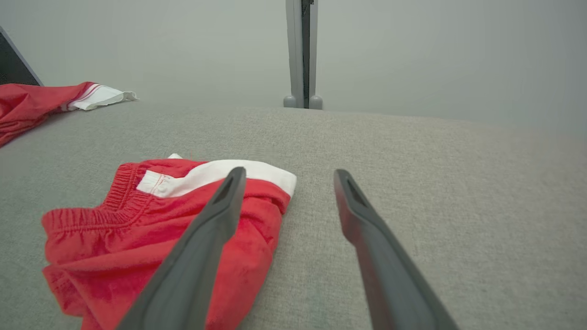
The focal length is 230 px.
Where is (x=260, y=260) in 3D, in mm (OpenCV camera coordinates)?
(-21, 64, 147)

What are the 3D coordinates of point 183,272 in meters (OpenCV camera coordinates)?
(-0.029, 0.030, 0.060)

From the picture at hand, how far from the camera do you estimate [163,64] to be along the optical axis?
67.9 cm

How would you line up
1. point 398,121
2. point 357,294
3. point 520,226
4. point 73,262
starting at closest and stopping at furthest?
point 73,262, point 357,294, point 520,226, point 398,121

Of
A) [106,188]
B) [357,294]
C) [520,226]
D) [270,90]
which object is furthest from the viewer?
[270,90]

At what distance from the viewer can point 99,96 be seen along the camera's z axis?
46.0cm

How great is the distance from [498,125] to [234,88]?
62.6cm

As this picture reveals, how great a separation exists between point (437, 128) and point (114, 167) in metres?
0.430

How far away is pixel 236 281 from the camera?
131mm

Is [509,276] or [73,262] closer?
[73,262]

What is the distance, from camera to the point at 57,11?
627mm

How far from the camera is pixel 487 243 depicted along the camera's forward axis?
6.99 inches

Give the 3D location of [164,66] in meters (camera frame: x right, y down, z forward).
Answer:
(-0.389, -0.296, 0.681)

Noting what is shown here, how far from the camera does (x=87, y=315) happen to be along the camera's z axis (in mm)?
128

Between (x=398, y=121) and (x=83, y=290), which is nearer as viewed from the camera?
(x=83, y=290)

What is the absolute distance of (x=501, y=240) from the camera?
0.586 feet

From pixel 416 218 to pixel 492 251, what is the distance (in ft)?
0.194

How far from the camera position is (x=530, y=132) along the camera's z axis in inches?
11.81

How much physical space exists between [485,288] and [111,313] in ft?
0.788

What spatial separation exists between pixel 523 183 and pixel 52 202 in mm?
503

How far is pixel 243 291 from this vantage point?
133 mm

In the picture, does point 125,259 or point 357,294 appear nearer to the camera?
point 125,259

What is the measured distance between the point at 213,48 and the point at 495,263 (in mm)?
703
